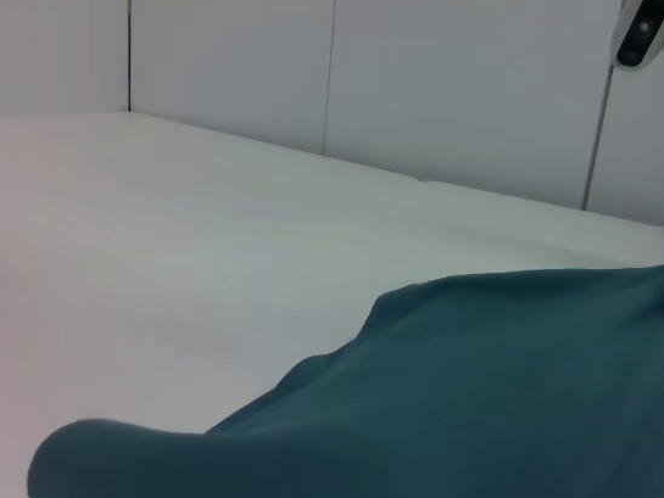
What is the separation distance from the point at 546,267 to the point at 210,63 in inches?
27.37

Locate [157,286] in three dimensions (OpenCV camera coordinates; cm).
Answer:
(-12.1, 2.6, 51.9)

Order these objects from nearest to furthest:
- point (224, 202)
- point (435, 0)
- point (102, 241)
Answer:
point (102, 241) < point (224, 202) < point (435, 0)

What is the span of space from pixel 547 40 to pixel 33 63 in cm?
71.6

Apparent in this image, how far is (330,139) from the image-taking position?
3.468ft

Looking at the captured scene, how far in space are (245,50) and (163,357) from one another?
0.771 m

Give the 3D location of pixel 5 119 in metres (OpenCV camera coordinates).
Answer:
(-0.461, -0.183, 1.064)

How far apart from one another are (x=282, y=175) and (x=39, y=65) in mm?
449

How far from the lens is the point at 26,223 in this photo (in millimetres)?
633

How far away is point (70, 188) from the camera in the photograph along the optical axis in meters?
0.756

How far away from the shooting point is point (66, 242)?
0.593 meters

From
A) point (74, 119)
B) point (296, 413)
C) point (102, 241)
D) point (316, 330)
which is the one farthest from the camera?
point (74, 119)

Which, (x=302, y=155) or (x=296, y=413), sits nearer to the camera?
(x=296, y=413)

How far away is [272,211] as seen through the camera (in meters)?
0.742

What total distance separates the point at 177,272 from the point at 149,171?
0.341m

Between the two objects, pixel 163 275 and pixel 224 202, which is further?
pixel 224 202

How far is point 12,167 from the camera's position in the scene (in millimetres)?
817

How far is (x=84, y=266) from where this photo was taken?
548 mm

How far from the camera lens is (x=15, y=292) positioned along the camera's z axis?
48.9cm

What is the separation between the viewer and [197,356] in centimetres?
42.2

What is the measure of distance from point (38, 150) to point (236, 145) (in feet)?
0.886

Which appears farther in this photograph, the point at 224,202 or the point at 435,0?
the point at 435,0

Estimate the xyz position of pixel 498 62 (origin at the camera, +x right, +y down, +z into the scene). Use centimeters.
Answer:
(20.1, -22.5, 89.7)
